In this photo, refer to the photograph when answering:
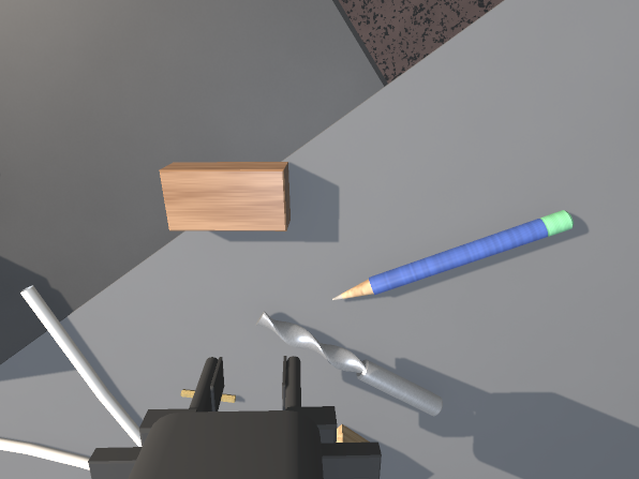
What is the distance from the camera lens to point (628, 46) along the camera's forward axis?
0.150m

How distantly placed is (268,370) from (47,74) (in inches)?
6.72

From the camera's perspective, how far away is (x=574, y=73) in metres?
0.154

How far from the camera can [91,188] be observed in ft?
0.601

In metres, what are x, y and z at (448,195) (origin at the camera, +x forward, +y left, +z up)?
(0.175, -0.056, 0.019)

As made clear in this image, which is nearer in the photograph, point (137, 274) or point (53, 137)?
point (53, 137)

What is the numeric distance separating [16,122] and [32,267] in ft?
0.236

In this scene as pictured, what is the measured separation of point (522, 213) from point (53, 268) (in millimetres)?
225

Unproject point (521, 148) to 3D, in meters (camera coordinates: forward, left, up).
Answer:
(0.166, -0.083, 0.037)

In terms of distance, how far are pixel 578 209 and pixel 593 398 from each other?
10.8 cm

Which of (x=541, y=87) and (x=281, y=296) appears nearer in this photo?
(x=541, y=87)

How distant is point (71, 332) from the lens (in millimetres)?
212

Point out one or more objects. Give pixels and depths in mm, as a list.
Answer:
- pen [463, 254]: 176 mm
- block [226, 196]: 162 mm

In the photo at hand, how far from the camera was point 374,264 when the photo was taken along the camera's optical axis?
189mm

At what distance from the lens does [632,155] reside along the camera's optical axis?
165mm

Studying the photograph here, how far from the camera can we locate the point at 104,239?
19.3 centimetres

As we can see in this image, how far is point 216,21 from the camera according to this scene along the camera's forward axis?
15.5 centimetres

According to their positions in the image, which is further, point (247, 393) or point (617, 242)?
point (247, 393)
